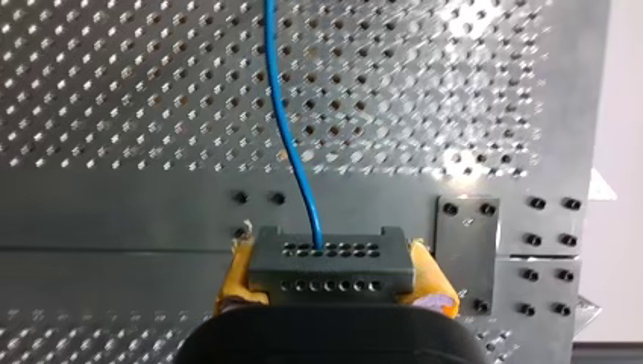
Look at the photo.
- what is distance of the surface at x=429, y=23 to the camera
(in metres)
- Looks like 0.353 m.
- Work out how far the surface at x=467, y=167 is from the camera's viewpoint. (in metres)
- That's 0.371 m.
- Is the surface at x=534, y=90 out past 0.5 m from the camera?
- No
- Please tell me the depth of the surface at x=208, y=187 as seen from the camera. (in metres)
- The camera is 0.367 m from the surface at x=208, y=187.
